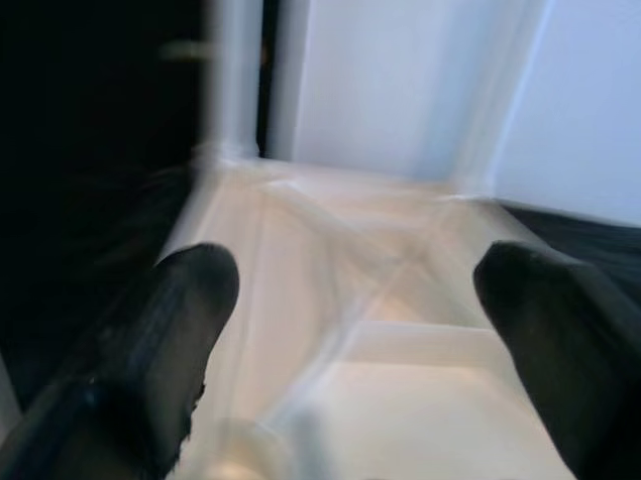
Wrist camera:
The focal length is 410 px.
[request] Are the camera and pixel [318, 65] less than 400 mm apart?
[reply] No
[request] Next: pixel [220, 287] or pixel [538, 26], which is closer to the camera? Answer in a sentence.
[reply] Pixel [220, 287] is nearer the lens.
[request] Is it the case that pixel [622, 315] lies farther from the camera than pixel [337, 462]?
[reply] No
[request] Pixel [328, 79] — depth? Use mm. Tell me briefly.
[reply] Depth: 547 mm.
[request] How far apart, point to point, are pixel [538, 26] and pixel [534, 395]? Use mm. Tell me briefly.
[reply] roughly 552 mm
[request] Estimate the distance from the camera to pixel [534, 395]. Use mm. Tell me briefly.
[reply] Roughly 80 mm.
